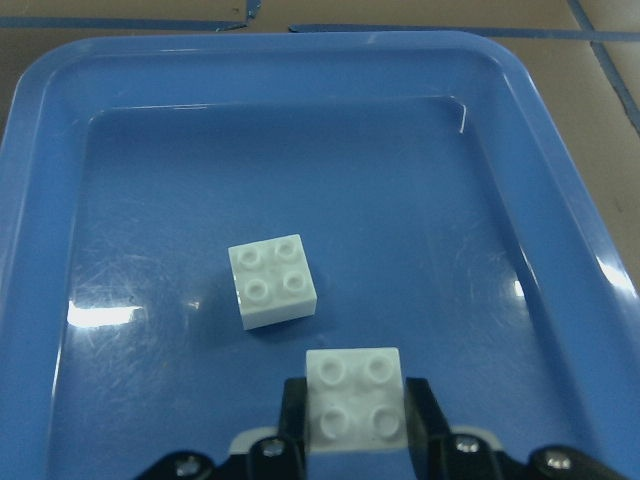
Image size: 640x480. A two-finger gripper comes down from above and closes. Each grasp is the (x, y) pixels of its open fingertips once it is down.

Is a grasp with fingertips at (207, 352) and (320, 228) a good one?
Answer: Yes

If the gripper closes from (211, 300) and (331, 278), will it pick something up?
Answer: Yes

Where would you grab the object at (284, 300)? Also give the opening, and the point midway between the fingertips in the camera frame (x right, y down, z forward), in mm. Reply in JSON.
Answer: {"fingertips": [[210, 300], [329, 274]], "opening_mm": 55, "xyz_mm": [-23, 21, 210]}

